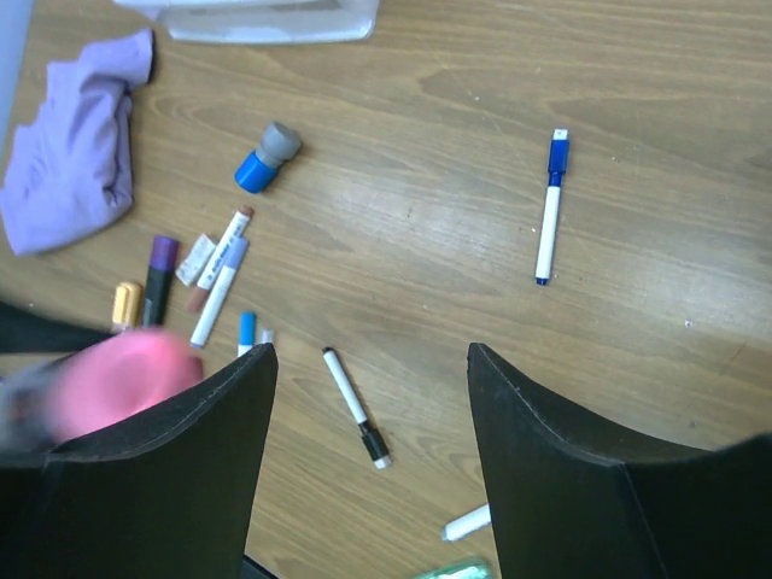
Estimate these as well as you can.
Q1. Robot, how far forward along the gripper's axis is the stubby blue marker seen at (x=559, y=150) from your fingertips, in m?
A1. Ignoring sideways offset, the stubby blue marker seen at (x=559, y=150) is ahead of the fingertips along the gripper's axis by 0.212m.

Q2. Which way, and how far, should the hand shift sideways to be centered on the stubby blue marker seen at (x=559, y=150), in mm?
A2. Centering the tool tip on the stubby blue marker seen at (x=559, y=150) calls for a sideways translation of 129mm to the right.

